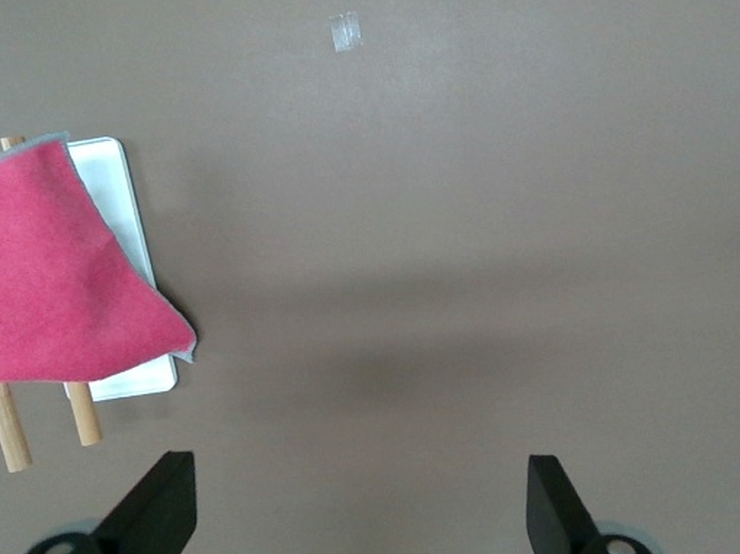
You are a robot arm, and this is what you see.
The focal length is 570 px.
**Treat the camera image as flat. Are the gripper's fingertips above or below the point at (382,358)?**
In the camera image, the gripper's fingertips are below the point at (382,358).

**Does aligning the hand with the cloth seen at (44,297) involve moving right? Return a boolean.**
False

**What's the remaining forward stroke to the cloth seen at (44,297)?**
25.4 centimetres more.

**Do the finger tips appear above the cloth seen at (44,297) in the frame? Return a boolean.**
False.

